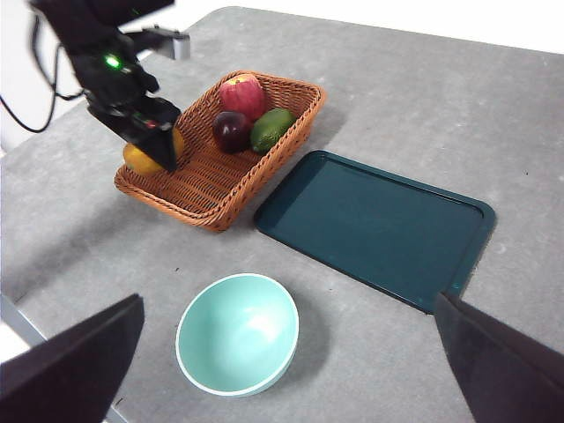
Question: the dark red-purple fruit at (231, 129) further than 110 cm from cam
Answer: no

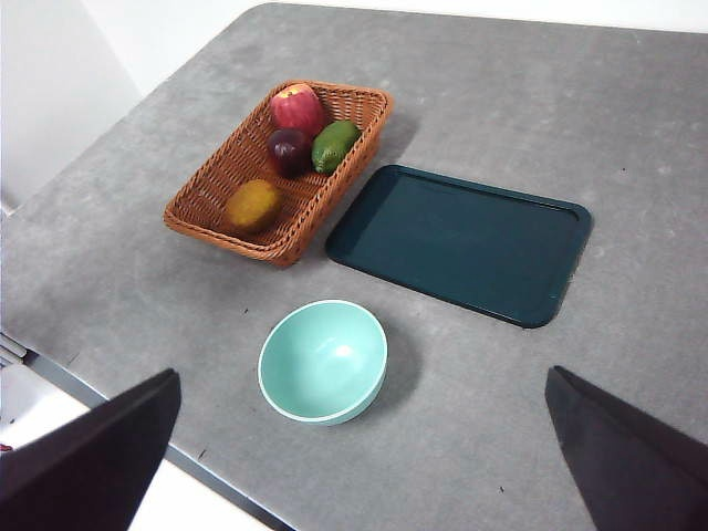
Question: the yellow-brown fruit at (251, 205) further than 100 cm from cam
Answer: no

